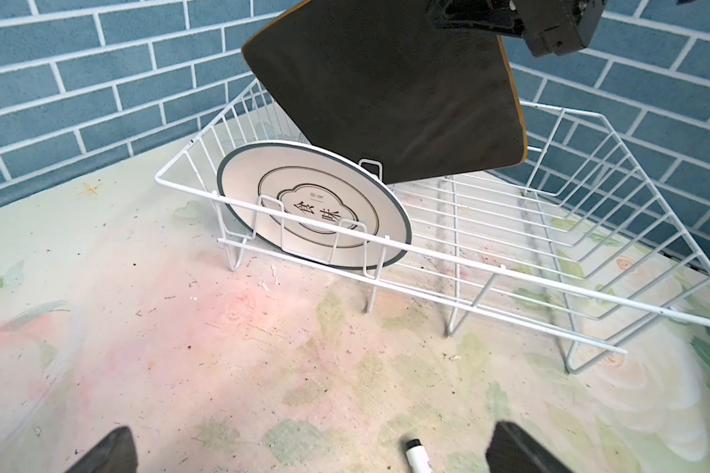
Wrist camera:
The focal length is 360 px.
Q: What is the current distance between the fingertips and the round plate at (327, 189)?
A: Roughly 23.5cm.
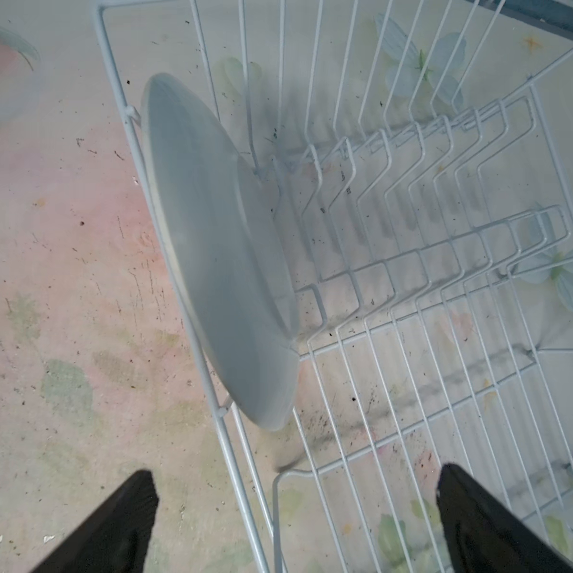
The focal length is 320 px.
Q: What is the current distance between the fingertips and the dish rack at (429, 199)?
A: Roughly 30.1cm.
